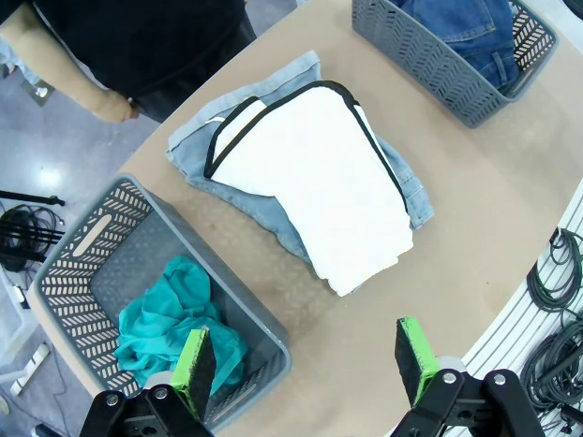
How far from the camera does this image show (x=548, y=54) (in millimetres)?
364

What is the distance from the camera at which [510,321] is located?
0.568 meters

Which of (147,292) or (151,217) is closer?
(147,292)

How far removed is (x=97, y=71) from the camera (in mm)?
548

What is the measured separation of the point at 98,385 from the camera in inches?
13.48

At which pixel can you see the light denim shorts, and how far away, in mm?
(186,151), 472 mm

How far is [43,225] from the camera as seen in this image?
1439mm

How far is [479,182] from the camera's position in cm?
47.1

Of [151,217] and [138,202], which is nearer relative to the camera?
[138,202]

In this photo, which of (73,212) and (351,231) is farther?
(73,212)

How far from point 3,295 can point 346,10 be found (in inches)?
81.99

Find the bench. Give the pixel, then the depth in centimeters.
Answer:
[463,193], 47.1 centimeters

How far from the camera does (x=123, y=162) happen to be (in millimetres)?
1456

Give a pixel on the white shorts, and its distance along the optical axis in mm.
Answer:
[322, 182], 431 mm

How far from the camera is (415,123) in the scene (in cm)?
49.0

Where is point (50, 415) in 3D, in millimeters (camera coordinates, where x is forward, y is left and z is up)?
(1272, 1317, -1066)

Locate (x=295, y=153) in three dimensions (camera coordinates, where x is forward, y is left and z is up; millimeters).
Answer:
(445, -6, 86)

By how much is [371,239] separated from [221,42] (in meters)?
0.515

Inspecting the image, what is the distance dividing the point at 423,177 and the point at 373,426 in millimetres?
383

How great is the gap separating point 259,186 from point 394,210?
7.10 inches
